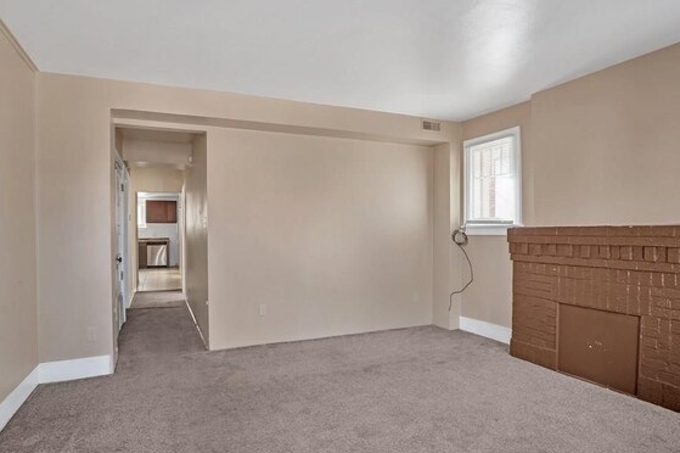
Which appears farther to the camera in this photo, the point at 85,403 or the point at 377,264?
the point at 377,264

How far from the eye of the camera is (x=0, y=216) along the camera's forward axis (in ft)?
8.63

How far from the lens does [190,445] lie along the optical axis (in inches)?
93.0

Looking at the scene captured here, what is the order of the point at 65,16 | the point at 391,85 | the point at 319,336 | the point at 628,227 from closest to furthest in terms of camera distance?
the point at 65,16
the point at 628,227
the point at 391,85
the point at 319,336

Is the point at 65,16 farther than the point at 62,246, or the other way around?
the point at 62,246

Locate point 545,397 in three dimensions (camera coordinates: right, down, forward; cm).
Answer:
(153, 127, 308)

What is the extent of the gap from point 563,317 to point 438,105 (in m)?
2.45

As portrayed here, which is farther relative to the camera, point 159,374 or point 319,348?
point 319,348

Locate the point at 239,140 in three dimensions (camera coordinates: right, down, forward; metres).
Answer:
(-1.08, -0.91, 4.40)

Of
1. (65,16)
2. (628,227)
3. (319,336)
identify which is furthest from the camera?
(319,336)

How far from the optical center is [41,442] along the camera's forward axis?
2.38 metres

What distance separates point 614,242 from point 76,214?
442 cm

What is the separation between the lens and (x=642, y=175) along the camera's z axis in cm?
327

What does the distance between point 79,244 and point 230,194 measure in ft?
4.80

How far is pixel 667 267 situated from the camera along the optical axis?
2.96 m

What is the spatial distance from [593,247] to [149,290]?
791 centimetres

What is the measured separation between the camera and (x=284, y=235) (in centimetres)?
462

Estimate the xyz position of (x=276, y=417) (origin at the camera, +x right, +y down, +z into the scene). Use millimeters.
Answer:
(-424, 1271, 2729)

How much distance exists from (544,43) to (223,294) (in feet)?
11.9

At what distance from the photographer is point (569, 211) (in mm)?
3834

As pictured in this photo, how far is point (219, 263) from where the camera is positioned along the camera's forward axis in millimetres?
4318

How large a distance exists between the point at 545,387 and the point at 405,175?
2.92 metres

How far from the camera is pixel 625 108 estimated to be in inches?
133
